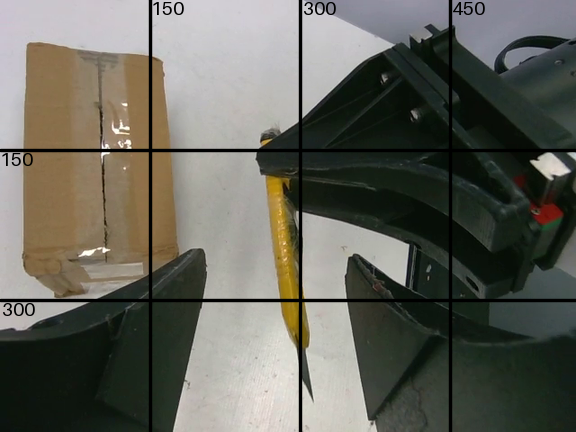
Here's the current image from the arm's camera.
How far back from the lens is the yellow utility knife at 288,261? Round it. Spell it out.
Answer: seventeen centimetres
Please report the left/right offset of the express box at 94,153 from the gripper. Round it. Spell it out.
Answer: sixteen centimetres left
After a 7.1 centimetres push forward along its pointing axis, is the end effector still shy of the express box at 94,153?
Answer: yes
